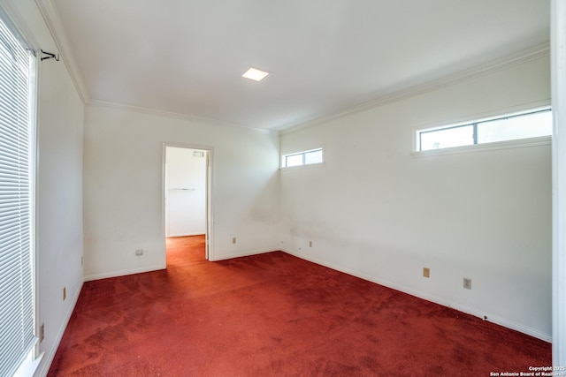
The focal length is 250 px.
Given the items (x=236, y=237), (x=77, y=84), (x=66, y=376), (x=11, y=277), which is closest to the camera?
(x=11, y=277)

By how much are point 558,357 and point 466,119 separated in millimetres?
2572

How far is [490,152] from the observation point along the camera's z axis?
2.45 meters

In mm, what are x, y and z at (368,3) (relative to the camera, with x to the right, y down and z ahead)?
(582, -1261, 1688)

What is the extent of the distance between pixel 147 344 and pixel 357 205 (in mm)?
2975

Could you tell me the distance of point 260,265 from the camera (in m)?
4.23

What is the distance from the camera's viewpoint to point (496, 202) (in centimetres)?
242

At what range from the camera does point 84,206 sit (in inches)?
135

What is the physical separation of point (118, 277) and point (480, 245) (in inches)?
180

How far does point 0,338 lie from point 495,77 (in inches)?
159

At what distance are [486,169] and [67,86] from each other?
13.8ft

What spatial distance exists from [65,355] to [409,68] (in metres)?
4.00

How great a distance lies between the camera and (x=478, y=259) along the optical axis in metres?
2.54

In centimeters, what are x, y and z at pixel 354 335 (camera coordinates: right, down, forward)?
(64, 132, 222)

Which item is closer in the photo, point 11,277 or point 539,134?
point 11,277

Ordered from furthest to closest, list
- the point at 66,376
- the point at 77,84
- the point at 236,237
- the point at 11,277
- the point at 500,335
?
the point at 236,237 → the point at 77,84 → the point at 500,335 → the point at 66,376 → the point at 11,277

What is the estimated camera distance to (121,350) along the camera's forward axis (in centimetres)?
202

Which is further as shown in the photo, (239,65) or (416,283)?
(416,283)

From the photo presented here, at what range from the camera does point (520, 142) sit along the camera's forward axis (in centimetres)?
227

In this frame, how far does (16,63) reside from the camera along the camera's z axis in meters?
1.34

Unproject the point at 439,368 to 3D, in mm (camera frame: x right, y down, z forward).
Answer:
(1149, 1328, 1821)

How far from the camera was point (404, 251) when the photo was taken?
314cm

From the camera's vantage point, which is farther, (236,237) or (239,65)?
(236,237)
